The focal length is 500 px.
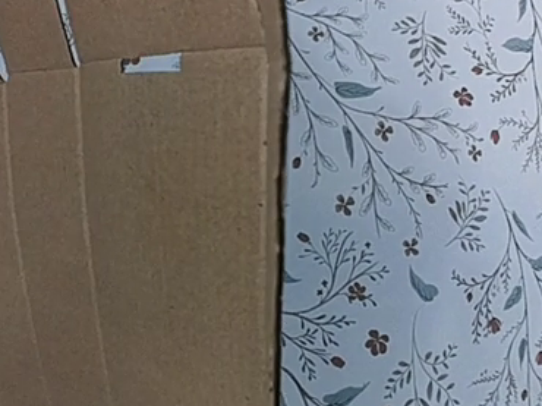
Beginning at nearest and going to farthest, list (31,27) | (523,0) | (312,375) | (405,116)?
(31,27)
(312,375)
(405,116)
(523,0)

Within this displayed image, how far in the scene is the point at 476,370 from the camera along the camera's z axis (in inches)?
12.61

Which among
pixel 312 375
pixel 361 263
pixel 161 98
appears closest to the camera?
pixel 161 98

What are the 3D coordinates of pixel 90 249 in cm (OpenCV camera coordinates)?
(-6.5, 1.7, 17.2)

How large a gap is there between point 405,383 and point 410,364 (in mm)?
13

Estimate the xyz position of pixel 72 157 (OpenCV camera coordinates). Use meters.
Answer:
(-0.070, -0.016, 0.167)

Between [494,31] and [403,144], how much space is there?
0.495ft

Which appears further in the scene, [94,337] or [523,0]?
[523,0]

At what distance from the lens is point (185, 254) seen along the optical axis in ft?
0.449

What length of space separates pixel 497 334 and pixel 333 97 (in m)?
0.208

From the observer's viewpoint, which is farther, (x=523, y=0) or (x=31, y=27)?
(x=523, y=0)

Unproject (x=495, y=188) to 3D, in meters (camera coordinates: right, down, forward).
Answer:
(0.170, -0.012, 0.352)

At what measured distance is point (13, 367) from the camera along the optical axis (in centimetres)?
22.5

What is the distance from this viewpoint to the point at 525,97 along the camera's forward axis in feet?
1.235

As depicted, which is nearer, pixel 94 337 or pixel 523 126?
pixel 94 337

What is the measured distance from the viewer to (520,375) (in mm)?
325

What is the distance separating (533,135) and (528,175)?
0.037 m

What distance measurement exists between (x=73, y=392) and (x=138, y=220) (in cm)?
11.3

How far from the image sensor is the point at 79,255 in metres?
0.176

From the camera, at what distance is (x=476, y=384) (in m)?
0.318

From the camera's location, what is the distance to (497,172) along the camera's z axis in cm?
35.6

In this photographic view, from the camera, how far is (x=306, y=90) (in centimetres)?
34.2

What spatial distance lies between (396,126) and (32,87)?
25.2 cm
